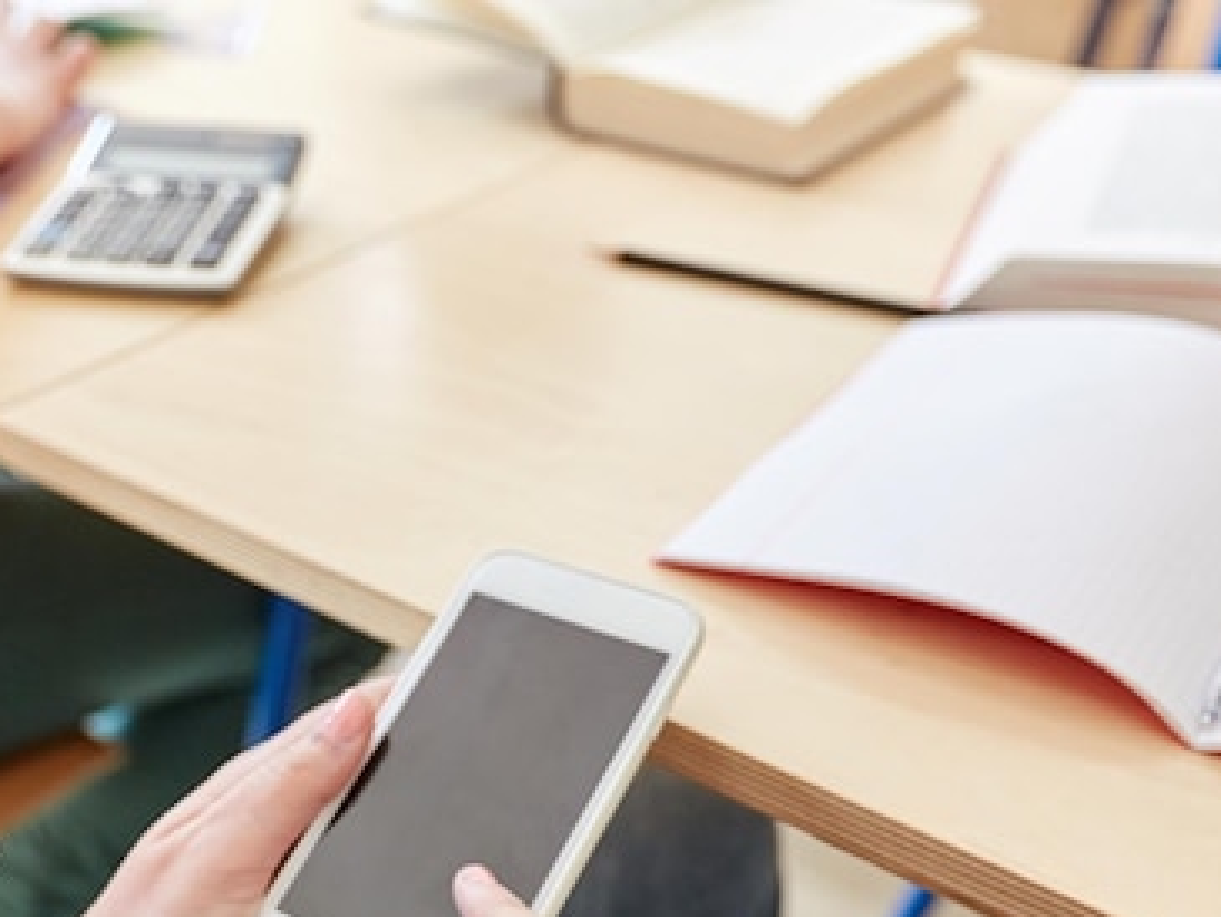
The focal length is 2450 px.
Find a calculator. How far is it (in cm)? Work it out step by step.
Pixel: (158, 209)
Edges: (1, 252), (296, 172)
Size in the image = sqrt((296 - 1)**2 + (252 - 172)**2) = 306 px
True size ~ 12.7 cm
Depth = focal length * true size / size in the image = 2450 * 12.7 / 306 = 101.7 cm
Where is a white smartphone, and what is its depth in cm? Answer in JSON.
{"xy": [473, 784], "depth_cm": 76.3}
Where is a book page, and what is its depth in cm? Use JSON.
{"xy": [1052, 486], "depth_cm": 79.5}
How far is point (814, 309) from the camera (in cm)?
96.8
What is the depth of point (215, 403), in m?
0.912
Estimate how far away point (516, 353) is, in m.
0.942
